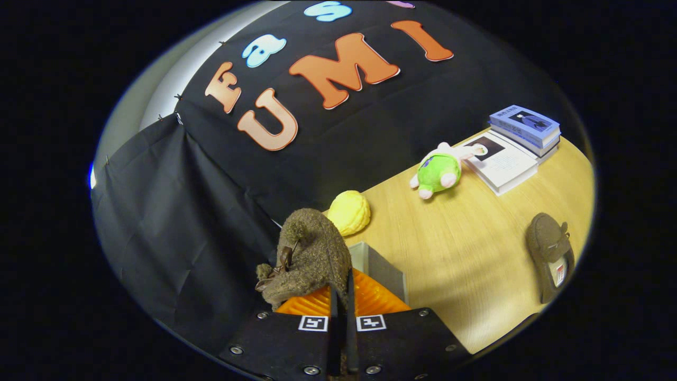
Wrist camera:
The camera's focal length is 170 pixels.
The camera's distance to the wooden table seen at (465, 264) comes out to 25.5 cm.
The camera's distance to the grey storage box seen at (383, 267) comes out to 25.8 cm.
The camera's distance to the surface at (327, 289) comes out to 10.6 cm.
